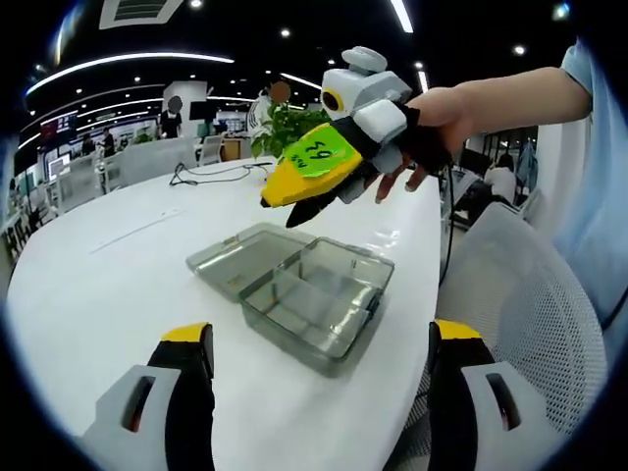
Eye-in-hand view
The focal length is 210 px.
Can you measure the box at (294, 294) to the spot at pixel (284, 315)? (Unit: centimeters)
That's roughly 2.9 cm.
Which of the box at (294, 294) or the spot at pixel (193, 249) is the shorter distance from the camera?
The box at (294, 294), I think.
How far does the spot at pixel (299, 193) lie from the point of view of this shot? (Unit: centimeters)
Estimated at 9.2 cm.
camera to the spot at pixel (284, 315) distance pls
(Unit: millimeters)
It's roughly 231 mm from the lens.
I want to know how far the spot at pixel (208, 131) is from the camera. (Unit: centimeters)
About 317.4 cm.
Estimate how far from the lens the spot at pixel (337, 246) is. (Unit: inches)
The depth is 11.9 in.
